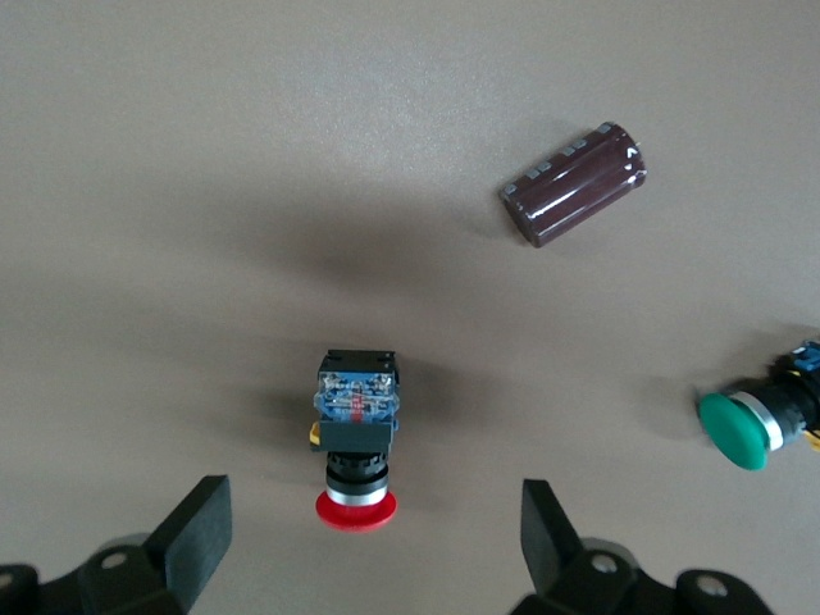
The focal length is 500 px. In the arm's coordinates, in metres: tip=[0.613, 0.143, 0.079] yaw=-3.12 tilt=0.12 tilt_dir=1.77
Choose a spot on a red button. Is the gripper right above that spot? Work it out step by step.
Red button: pixel (356, 442)
Spot straight below the gripper: (384, 418)
Gap right in the picture ≈ -0.012 m
Gap up in the picture ≈ -0.012 m
Picture right, in the arm's axes = (cos(yaw), sin(yaw)) = (cos(-3.12), sin(-3.12)) = (-1.000, -0.022)
Picture up, in the arm's axes = (-sin(yaw), cos(yaw)) = (0.022, -1.000)
Move = gap right × picture right + gap up × picture up = -0.012 × (-1.000, -0.022) + (-0.012) × (0.022, -1.000) = (0.012, 0.012) m
Goal = tip + move = (0.613, 0.143) + (0.012, 0.012) = (0.625, 0.155) m
Distance to move = √(0.012² + 0.012²) = 0.017 m
Lined up (within 0.02 m)? 0.017 < 0.02, so yes
